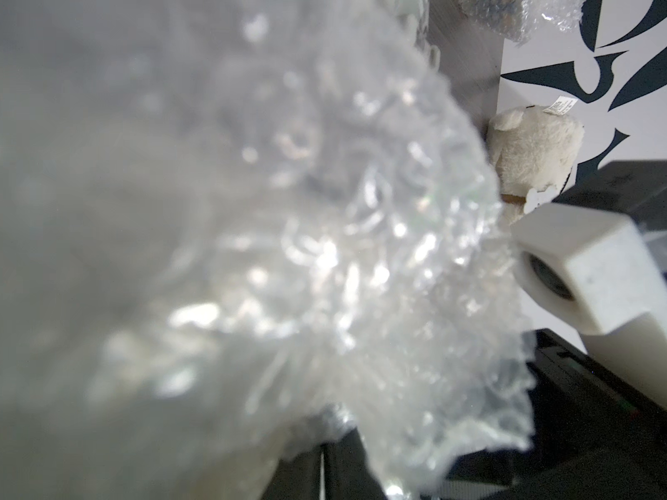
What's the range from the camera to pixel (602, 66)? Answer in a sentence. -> The z-distance from the camera to pixel (602, 66) is 493 millimeters.
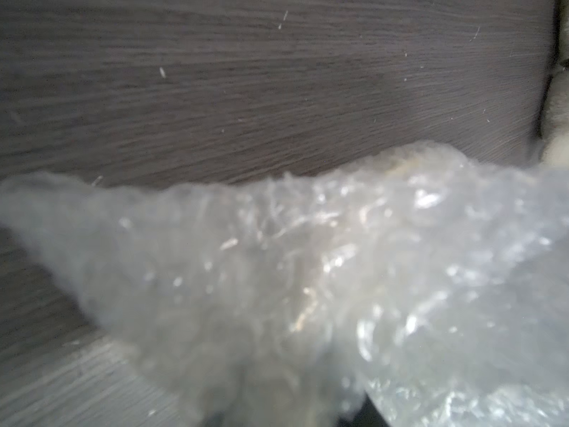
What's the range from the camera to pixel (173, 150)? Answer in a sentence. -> The z-distance from the camera to pixel (173, 150) is 90 millimeters.
